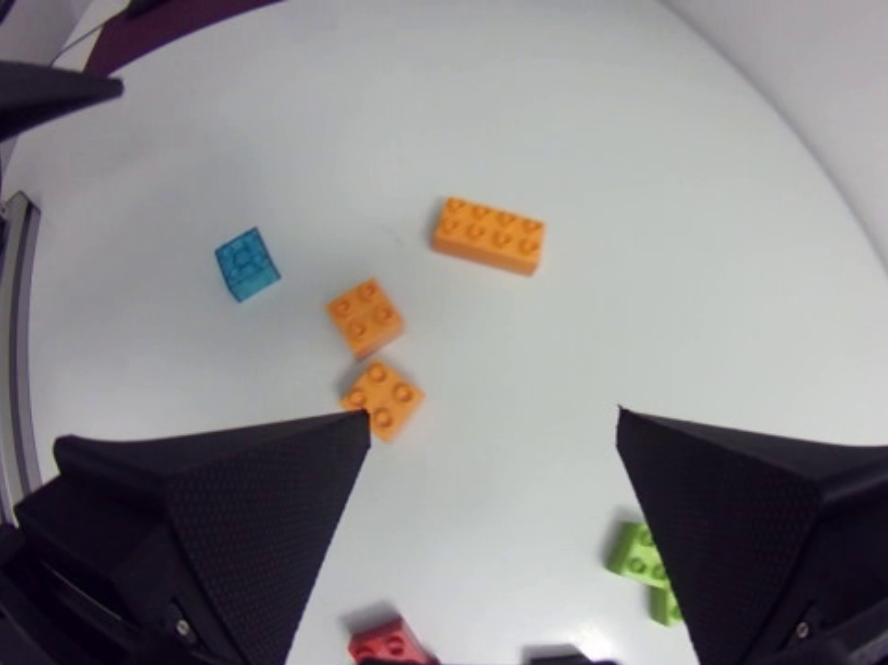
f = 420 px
Q1. Which way would a fan aimed from the translucent blue brick at (245,262) at the small orange brick at (484,234) push the air, left or right as seen by the camera?
[A] left
[B] right
A1. [B] right

Q2. If a grasp were aimed at the exact centre of this view, on which side of the translucent blue brick at (245,262) would the gripper close, left or right?
[A] left
[B] right
A2. [B] right

